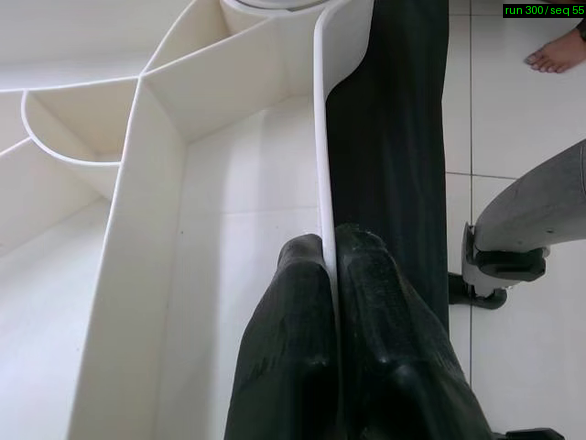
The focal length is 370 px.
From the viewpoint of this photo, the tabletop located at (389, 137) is 6.3 inches away.
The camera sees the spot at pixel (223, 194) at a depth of 6.1 inches.
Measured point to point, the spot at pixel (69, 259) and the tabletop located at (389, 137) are 6.0 inches apart.
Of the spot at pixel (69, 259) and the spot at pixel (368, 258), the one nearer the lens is the spot at pixel (368, 258).
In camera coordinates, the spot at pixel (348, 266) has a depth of 2.9 inches.
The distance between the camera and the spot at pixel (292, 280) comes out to 2.7 inches.
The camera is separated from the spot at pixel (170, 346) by 5.0 inches.
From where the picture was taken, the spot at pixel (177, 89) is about 6.1 inches away.
